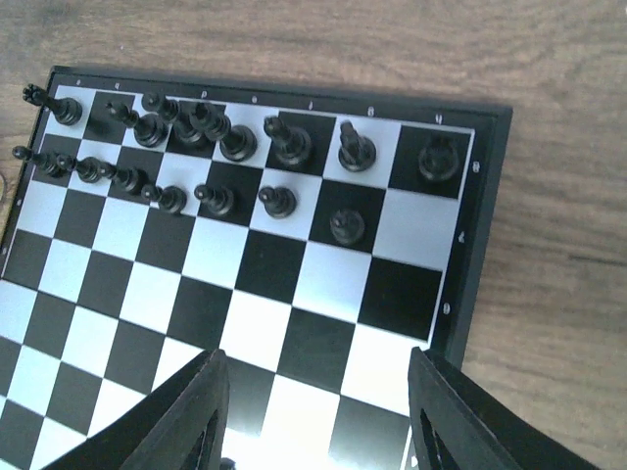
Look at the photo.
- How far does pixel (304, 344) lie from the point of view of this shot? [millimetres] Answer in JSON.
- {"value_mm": 178}
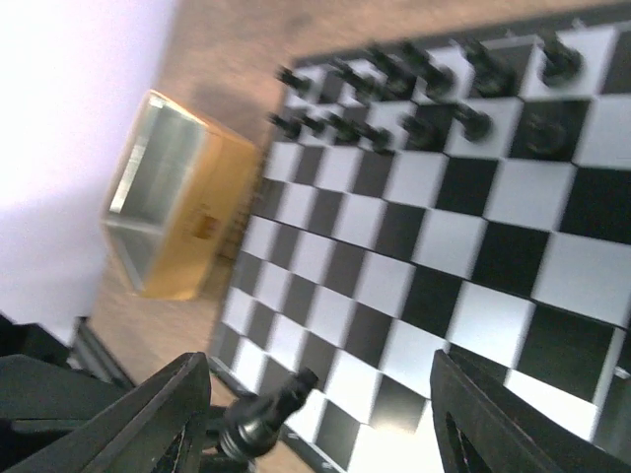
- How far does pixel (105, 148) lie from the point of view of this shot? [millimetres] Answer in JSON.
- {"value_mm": 637}
